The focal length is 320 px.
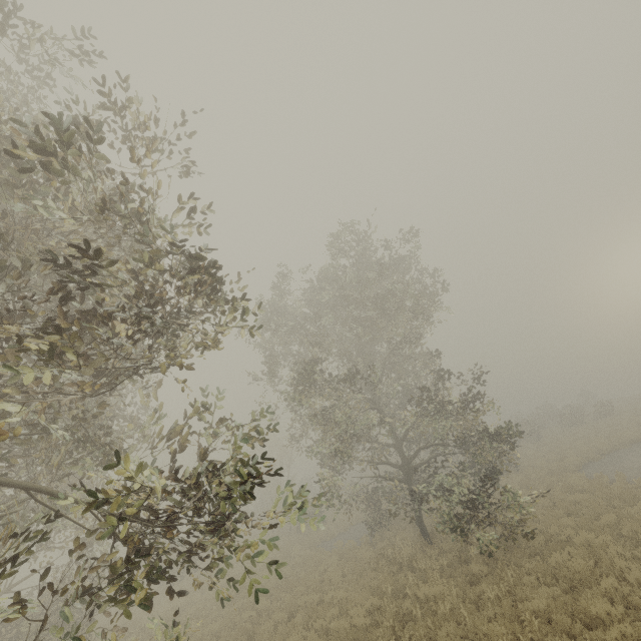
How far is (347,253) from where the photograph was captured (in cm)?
1659

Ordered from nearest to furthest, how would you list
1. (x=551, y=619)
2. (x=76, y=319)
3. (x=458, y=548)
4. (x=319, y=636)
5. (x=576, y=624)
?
(x=76, y=319) < (x=576, y=624) < (x=551, y=619) < (x=319, y=636) < (x=458, y=548)

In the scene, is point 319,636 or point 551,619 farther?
point 319,636

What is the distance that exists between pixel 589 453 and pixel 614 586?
17.3 metres

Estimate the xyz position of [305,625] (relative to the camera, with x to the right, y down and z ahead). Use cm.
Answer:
(-52, 1086, 1141)

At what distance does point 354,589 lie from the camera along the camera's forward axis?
1309 centimetres

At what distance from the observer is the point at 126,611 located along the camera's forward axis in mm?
3963

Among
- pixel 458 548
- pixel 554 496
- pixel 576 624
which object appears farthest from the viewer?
pixel 554 496

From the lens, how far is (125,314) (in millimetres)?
3895

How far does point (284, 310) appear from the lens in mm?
17609

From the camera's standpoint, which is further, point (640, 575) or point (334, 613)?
point (334, 613)

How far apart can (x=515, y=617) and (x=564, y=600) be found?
4.54 feet

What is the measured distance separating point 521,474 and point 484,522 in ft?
46.3

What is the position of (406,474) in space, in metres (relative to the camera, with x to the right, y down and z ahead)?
(4.15, 7.45, 15.54)

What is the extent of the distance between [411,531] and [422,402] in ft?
31.0

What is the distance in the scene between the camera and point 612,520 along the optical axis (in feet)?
37.1

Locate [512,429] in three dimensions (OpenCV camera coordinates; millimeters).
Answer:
(7593, 4302, 12688)

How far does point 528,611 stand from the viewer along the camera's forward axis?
7582 millimetres

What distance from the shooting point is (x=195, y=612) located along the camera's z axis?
15.2 metres

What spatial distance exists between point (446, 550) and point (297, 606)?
6496 mm

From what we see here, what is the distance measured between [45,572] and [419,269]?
55.6ft

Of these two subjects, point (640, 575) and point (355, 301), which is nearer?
point (640, 575)

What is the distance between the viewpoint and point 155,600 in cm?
2050
